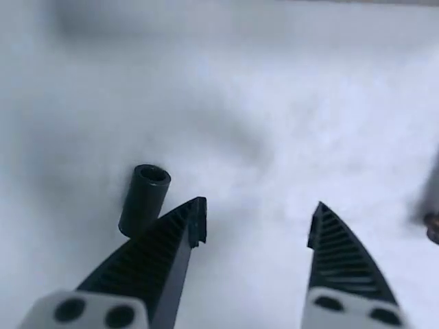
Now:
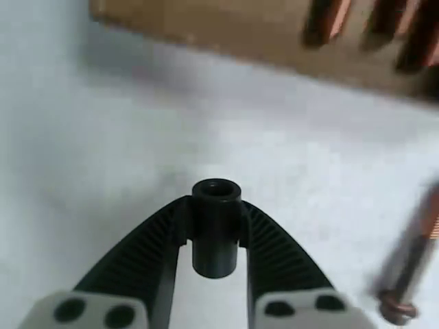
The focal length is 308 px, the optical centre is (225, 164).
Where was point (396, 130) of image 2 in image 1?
[417, 31]
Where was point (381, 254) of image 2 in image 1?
[420, 176]
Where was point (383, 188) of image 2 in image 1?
[412, 102]
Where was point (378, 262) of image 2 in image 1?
[419, 185]
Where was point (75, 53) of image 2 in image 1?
[50, 24]
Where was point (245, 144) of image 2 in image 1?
[250, 85]
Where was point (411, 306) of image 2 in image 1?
out of view
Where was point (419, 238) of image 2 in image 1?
out of view
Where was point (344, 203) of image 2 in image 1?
[371, 128]
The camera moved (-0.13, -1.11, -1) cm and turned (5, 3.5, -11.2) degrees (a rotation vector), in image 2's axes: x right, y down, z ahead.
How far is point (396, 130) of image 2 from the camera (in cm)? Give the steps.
Same point in image 1: (417, 31)
Lens distortion: small
With the camera's turn undone = (417, 31) rotated by (-5, -3.5, 11.2) degrees = (405, 101)
Shift in y = 101 - 130 = -29 px
Pixels from centre = 101 - 164 = -63 px
Depth = (focal length * move down - pixels from centre * move ahead) / shift = (308 * (-1.11) - (-63) * (-1)) / (-29) = (-341.88 - 63) / (-29) = -404.88 / (-29) = 14.0 cm
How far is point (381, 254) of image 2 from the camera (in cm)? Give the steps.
Same point in image 1: (420, 176)
Lens distortion: small
With the camera's turn undone = (420, 176) rotated by (-5, -3.5, 11.2) degrees = (388, 237)
Shift in y = 237 - 254 = -17 px
Pixels from centre = 237 - 164 = 73 px
Depth = (focal length * move down - pixels from centre * move ahead) / shift = (308 * (-1.11) - 73 * (-1)) / (-17) = (-341.88 - (-73)) / (-17) = -268.88 / (-17) = 15.8 cm
